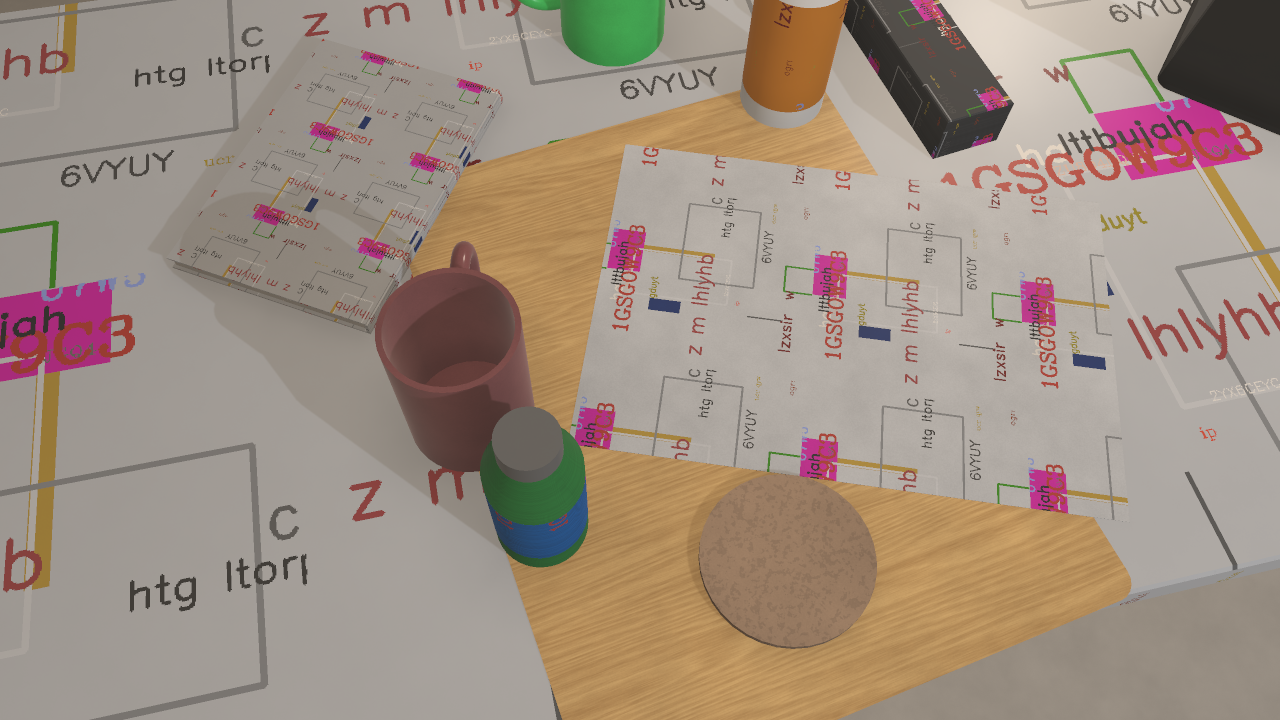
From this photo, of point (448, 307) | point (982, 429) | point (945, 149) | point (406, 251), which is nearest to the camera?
point (448, 307)

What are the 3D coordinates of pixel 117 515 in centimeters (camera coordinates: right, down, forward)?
(-26.7, 8.0, 52.3)

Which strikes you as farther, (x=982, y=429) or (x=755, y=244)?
(x=755, y=244)

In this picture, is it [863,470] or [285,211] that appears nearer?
[863,470]

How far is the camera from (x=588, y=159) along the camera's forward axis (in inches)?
25.29

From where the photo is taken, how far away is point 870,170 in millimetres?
643

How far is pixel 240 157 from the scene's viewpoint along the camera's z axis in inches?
24.58

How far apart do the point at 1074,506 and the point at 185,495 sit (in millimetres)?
463

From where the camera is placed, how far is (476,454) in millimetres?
520

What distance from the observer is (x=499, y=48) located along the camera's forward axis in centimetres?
68.7

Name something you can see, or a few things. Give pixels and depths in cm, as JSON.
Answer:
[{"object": "bottle", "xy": [535, 487], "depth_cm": 44.2}]

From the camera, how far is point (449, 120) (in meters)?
0.642

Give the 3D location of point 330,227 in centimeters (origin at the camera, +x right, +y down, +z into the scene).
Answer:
(-18.2, -7.8, 60.1)

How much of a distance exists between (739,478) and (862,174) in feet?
0.731

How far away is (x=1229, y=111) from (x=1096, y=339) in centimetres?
21.2

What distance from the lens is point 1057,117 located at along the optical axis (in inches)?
26.31

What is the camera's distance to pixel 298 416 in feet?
1.813

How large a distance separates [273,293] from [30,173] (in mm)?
191
